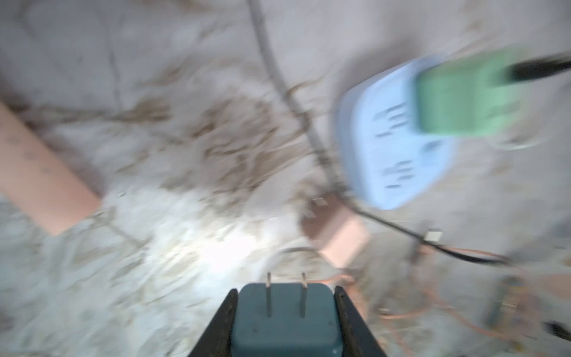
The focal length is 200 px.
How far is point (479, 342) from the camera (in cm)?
41.8
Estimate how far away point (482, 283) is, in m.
0.358
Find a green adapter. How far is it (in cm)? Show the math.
Location: (467, 95)
Endpoints: (464, 58), (471, 135)
Size in the image = √((471 - 464)² + (135 - 58)²) = 77 px
Real size ≈ 4.4 cm
Distance from the camera = focal length · real size / size in the image = 200 · 4.4 / 77 = 11.4 cm
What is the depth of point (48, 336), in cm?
12.8
